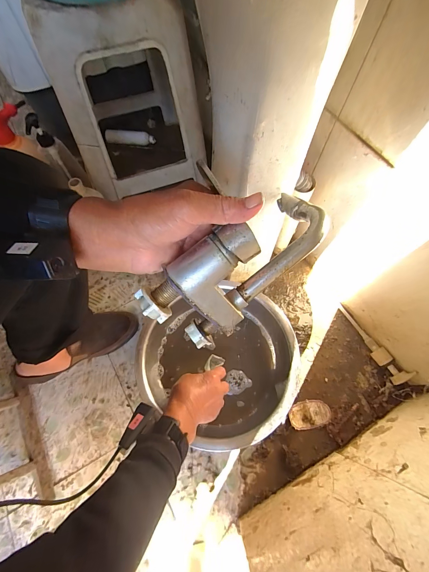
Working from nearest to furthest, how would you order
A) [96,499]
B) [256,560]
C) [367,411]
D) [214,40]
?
[214,40] < [96,499] < [256,560] < [367,411]

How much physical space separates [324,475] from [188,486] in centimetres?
28.1

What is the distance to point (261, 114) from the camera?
302 mm

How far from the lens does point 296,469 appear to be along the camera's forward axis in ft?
1.858

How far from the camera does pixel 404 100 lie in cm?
37.2

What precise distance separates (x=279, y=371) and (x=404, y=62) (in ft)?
1.880

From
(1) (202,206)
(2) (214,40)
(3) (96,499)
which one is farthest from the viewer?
(3) (96,499)

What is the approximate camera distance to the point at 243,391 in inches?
23.79

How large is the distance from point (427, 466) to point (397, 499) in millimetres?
70

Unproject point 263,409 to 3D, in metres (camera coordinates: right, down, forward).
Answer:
(0.109, 0.274, 0.587)

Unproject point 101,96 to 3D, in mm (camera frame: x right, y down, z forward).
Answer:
(-370, -619, 848)

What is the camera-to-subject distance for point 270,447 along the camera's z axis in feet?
1.933

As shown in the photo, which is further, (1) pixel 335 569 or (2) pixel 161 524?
(2) pixel 161 524

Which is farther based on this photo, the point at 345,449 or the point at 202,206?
the point at 345,449

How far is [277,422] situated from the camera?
514 millimetres

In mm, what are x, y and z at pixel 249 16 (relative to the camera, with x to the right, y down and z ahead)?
(30, -228, 221)

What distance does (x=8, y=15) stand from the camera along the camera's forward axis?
0.576m

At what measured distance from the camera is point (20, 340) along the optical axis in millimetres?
468

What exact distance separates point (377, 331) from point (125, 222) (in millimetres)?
655

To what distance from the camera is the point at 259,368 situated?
62.7 centimetres

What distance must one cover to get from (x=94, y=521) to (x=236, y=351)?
1.396 ft

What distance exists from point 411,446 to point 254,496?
0.325m

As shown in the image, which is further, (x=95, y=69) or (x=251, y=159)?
(x=95, y=69)
